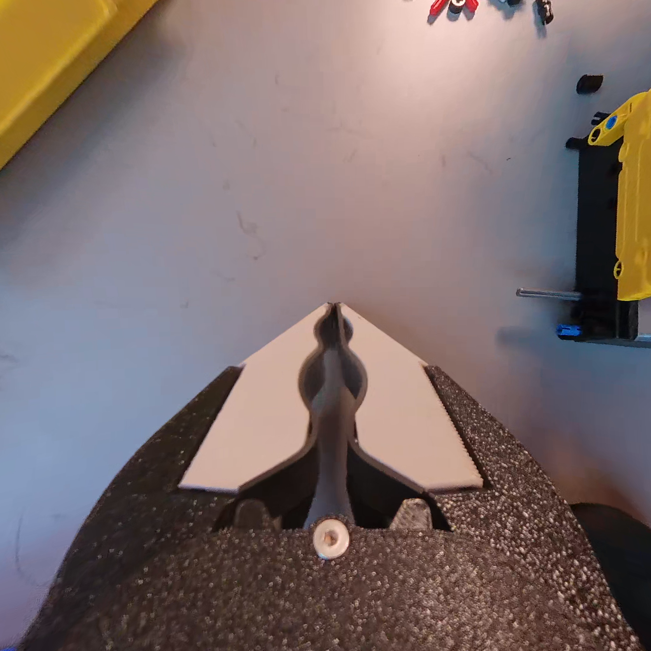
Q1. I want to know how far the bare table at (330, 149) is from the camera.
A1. 0.165 meters

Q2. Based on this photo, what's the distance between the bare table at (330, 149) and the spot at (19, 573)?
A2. 0.248 meters

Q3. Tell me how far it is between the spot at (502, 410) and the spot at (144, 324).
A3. 0.180 meters

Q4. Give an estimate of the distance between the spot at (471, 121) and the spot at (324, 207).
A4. 0.089 meters

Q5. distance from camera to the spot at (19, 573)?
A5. 0.144 meters

